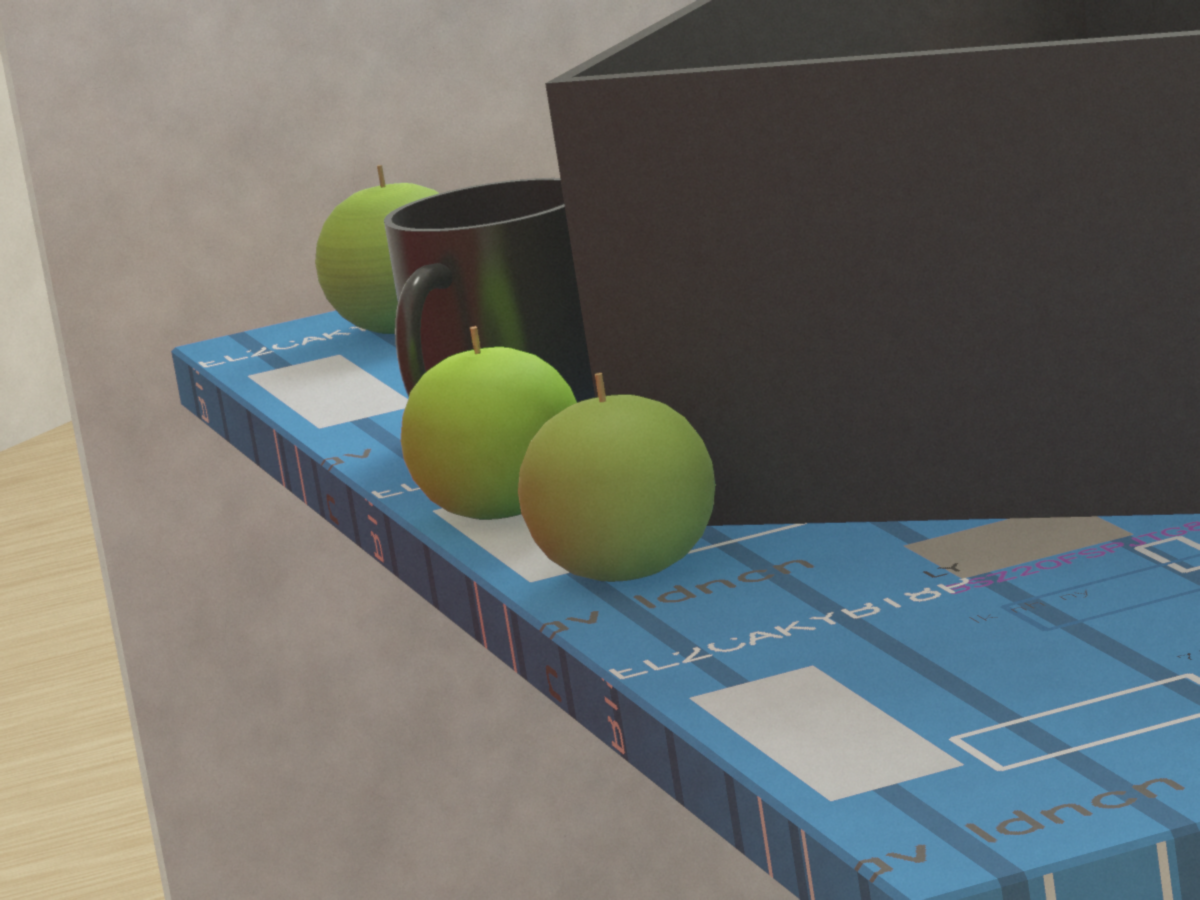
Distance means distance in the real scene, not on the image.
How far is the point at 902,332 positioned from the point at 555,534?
144 millimetres

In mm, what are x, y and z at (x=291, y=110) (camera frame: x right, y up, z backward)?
(-162, 178, -2213)

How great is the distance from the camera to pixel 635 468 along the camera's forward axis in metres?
1.472

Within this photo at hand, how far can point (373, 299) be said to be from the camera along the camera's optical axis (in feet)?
6.247

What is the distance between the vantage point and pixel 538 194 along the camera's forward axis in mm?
1740

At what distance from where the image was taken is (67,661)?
4.219 m

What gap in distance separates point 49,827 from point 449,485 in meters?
2.220

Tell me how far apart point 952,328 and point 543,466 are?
0.153 metres

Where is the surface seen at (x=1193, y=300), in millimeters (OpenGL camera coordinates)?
(205, 52, -1455)

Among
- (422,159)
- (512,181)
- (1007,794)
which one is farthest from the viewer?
(422,159)

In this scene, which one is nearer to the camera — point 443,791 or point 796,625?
point 796,625

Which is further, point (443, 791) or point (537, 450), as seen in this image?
point (443, 791)

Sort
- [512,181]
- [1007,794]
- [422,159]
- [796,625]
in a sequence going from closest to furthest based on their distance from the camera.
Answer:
[1007,794] → [796,625] → [512,181] → [422,159]

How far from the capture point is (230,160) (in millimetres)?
2207

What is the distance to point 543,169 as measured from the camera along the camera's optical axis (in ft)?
7.432

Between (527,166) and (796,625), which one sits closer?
(796,625)

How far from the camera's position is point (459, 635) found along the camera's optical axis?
2303 millimetres

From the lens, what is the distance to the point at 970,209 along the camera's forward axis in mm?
1478

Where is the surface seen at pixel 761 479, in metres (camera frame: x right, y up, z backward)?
(0.059, -0.011, -1.543)

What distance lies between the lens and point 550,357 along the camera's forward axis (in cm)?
168.2

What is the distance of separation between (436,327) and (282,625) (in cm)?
61.0

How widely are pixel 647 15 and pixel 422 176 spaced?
15.1 centimetres

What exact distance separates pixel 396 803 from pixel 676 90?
875 mm
